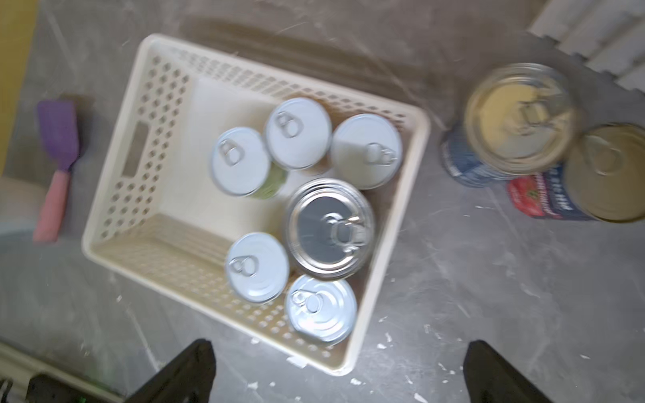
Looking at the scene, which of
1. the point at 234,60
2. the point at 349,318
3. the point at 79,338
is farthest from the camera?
the point at 79,338

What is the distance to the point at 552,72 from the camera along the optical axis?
0.679ft

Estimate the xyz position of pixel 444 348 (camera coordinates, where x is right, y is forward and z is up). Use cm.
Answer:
(14.7, 31.8, -16.4)

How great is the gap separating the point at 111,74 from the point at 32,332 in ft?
1.329

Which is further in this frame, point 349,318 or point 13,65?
point 13,65

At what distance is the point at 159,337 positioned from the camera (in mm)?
402

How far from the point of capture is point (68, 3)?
45.9 cm

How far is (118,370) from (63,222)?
233 millimetres

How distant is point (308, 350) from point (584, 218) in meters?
0.273

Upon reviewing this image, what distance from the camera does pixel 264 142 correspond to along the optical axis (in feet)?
1.051

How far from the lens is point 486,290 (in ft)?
1.020

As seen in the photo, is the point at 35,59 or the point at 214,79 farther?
the point at 35,59

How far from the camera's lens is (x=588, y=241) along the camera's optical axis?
0.291m

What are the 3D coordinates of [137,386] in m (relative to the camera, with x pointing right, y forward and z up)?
(-0.270, 0.406, -0.253)

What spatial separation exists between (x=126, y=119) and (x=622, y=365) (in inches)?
24.38

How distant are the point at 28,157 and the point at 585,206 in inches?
29.26

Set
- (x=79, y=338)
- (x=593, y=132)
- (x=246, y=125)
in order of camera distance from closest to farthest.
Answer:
(x=593, y=132)
(x=246, y=125)
(x=79, y=338)

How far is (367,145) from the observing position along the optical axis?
0.283 meters

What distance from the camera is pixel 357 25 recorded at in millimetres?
357

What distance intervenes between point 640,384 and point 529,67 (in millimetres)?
342

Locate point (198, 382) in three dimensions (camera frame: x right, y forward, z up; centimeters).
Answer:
(-4.1, 9.1, -5.6)

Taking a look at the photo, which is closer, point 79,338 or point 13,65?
point 79,338

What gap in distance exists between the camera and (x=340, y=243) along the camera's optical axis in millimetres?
239
